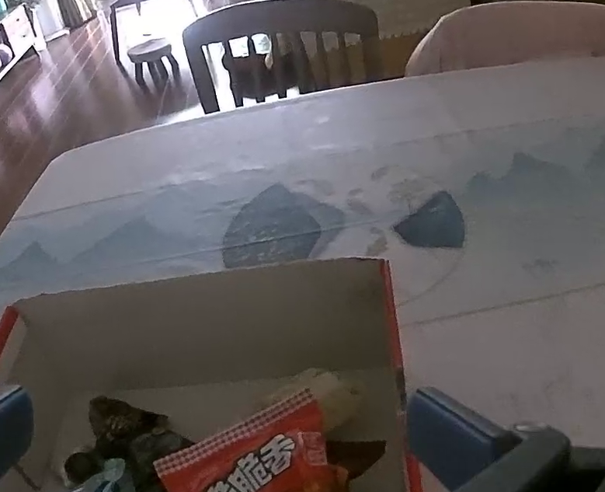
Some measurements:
> From the camera, how far is the point at x=126, y=69, in centimeters?
348.2 centimeters
> What depth would a depth sensor at the camera report for the point at x=57, y=300, in centimeters?
39.0 centimeters
> The point at x=592, y=262 and the point at x=300, y=226: which one is nearer to the camera?
The point at x=592, y=262
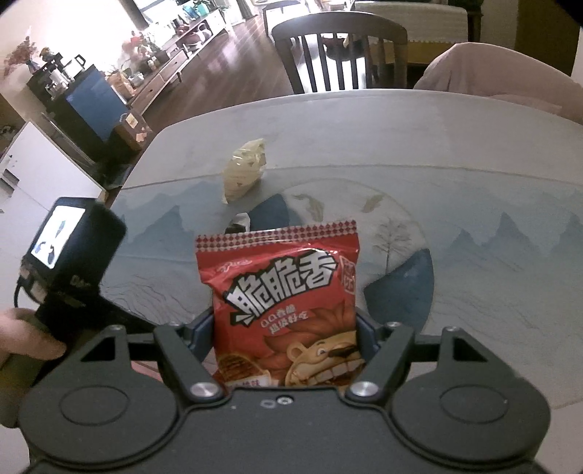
> From the camera, how far is the point at x=235, y=306, in centimeters?
12.0 centimeters
> What depth would a depth sensor at the camera report for the point at x=161, y=101, in centimeters?
230.4 centimeters
> The point at x=83, y=161 and the point at x=231, y=128: which one is nearer to the camera?
The point at x=231, y=128
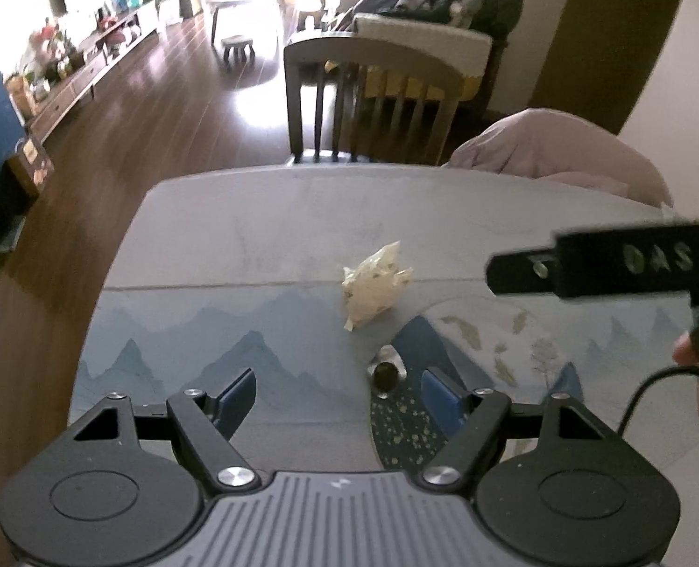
> From the camera, how far is the point at x=96, y=363, in centimeters?
29.0 centimeters
> What depth would a depth sensor at the camera report for the point at x=107, y=324, in centimeters?
31.4 centimeters
> The point at x=419, y=389 and the point at x=151, y=66: which one is nearer to the camera?
The point at x=419, y=389
